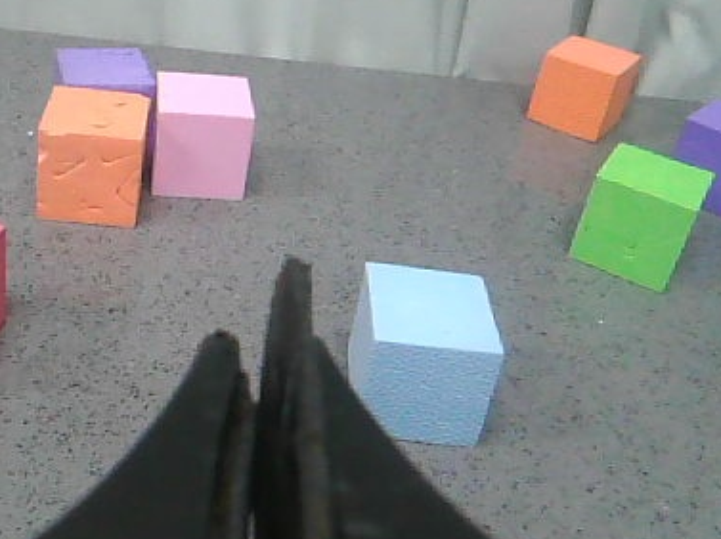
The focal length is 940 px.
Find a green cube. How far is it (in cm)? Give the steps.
Location: (643, 203)
Endpoints: (616, 275), (663, 158)
Span in the image = sqrt((663 - 616)^2 + (275 - 158)^2) = 126 px
Actual span: about 8.0 cm
Distance from the camera = focal length * actual span / span in the image = 940 * 8.0 / 126 = 59.7 cm
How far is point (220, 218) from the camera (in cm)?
59.2
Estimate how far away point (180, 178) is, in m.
0.60
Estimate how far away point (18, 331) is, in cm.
47.7
